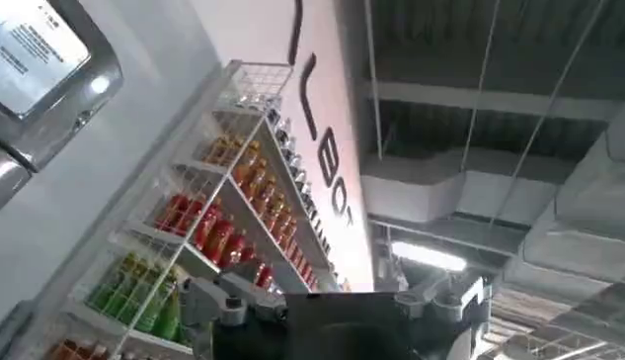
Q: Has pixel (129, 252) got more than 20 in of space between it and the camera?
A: Yes
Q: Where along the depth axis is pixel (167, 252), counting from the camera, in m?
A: 0.759 m
